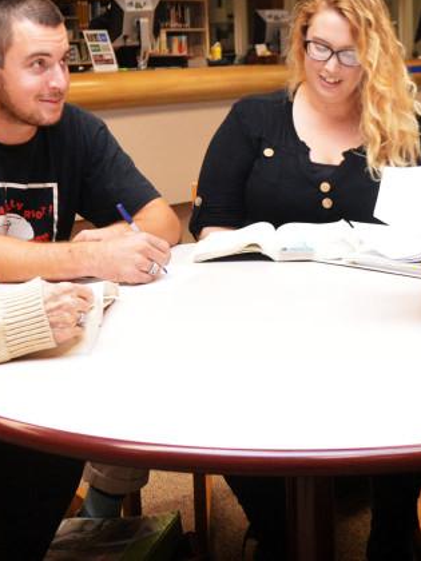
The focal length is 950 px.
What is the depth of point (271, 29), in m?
6.121
